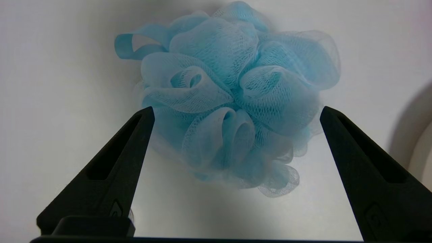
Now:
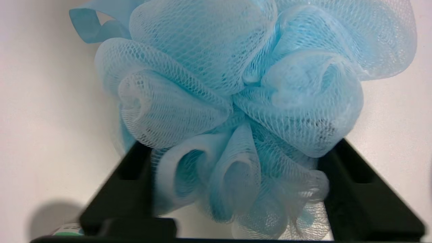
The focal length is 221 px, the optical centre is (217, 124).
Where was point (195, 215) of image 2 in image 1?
[199, 195]
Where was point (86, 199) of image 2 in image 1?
hidden
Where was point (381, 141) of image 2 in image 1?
hidden
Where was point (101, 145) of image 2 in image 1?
hidden
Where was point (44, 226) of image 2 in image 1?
hidden
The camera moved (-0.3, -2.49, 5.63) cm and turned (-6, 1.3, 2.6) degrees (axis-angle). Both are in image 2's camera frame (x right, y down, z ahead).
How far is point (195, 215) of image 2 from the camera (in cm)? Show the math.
In image 1: (199, 195)
Lens distortion: small
With the camera's turn undone = (199, 195) rotated by (6, -1.3, -2.6) degrees = (197, 171)
Disparity in y = 171 − 215 = -44 px
Pixels from centre = 171 − 124 = 47 px
Depth = (focal length × move down − pixels from centre × move ahead) / disparity = (221 × (-2.49) − 47 × 5.63) / (-44) = (-550.29 − 264.61) / (-44) = -814.9 / (-44) = 18.5 cm
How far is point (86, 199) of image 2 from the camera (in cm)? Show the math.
In image 1: hidden, so can't triangulate
Depth ≈ 18.5 cm
